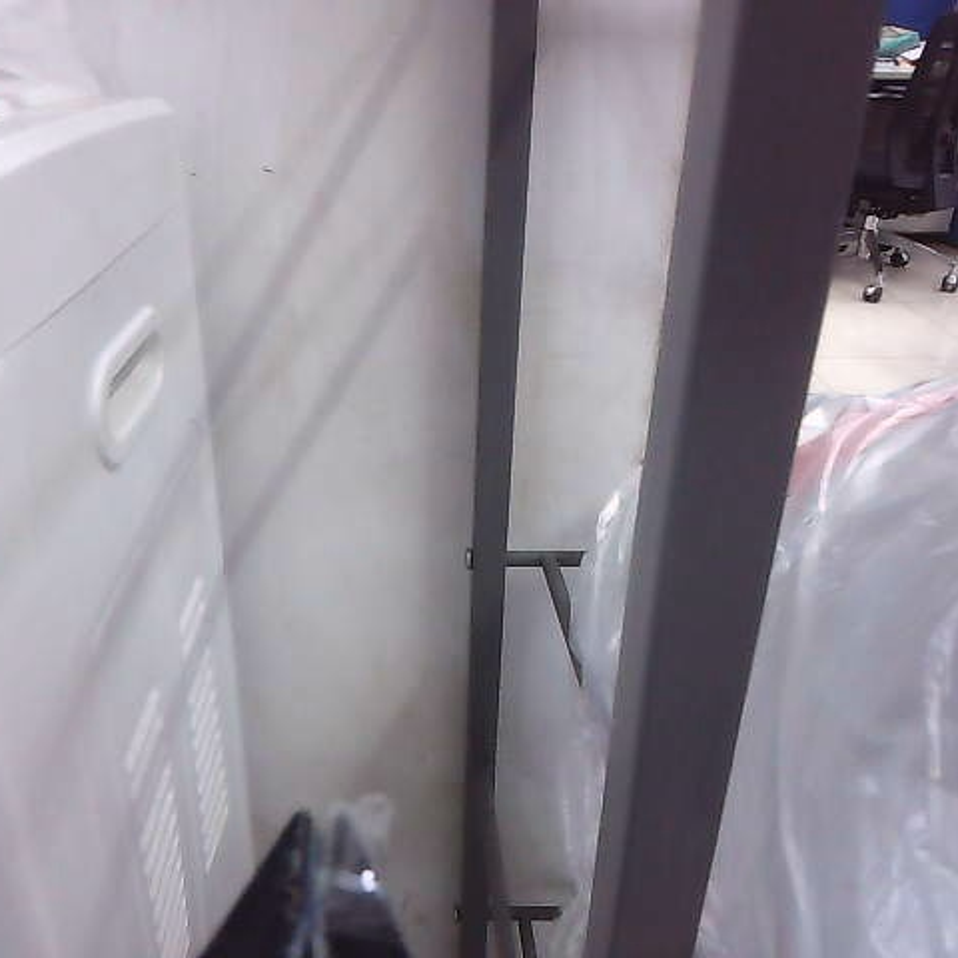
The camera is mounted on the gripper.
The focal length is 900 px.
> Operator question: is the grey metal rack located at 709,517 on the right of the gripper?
yep
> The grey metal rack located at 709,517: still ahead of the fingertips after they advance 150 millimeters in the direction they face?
nope
